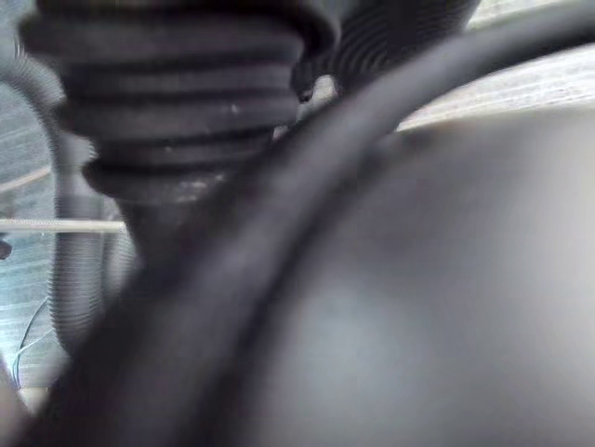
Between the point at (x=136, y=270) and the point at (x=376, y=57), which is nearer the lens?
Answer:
point at (x=136, y=270)
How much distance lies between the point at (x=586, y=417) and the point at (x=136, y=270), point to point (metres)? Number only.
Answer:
0.101
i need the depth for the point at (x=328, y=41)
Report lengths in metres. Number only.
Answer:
0.067
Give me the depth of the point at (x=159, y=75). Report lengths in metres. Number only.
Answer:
0.061
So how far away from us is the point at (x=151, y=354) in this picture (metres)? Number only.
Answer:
0.063
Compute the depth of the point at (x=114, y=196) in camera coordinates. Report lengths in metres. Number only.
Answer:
0.062
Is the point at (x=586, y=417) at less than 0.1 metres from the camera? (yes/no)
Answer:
Yes.
